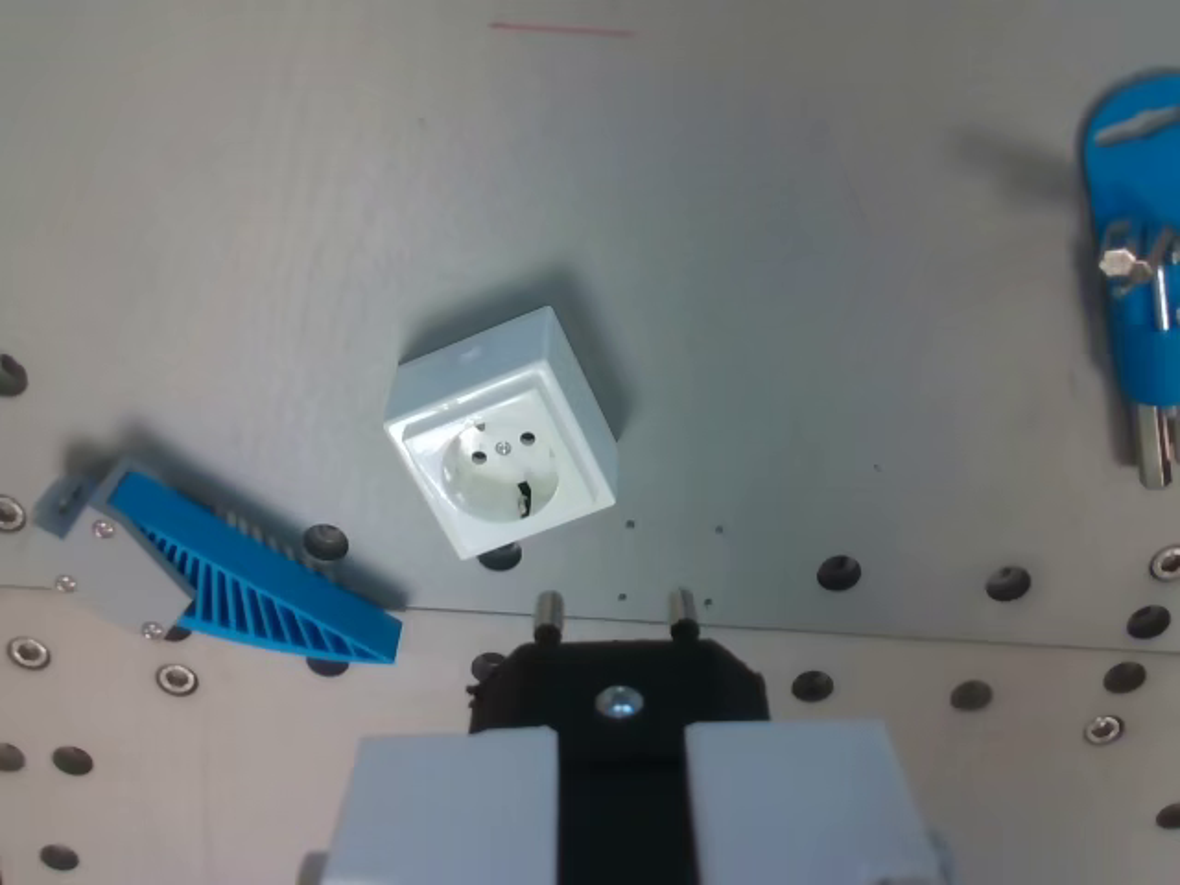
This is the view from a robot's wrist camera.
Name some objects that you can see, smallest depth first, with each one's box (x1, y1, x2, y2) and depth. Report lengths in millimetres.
blue tool holder: [1082, 74, 1180, 407]; 377 mm
white power socket: [385, 308, 618, 559]; 387 mm
blue tool holder: [107, 472, 402, 664]; 423 mm

